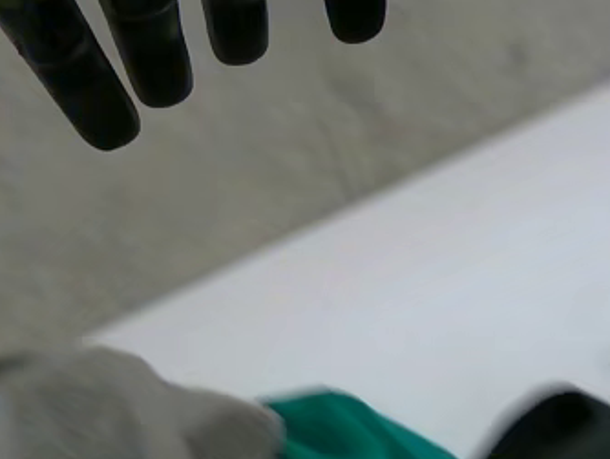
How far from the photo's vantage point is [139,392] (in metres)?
0.298

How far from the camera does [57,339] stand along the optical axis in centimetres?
64.3

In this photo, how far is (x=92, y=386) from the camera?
294 mm

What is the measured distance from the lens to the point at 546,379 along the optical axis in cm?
36.6

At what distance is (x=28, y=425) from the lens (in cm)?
27.1
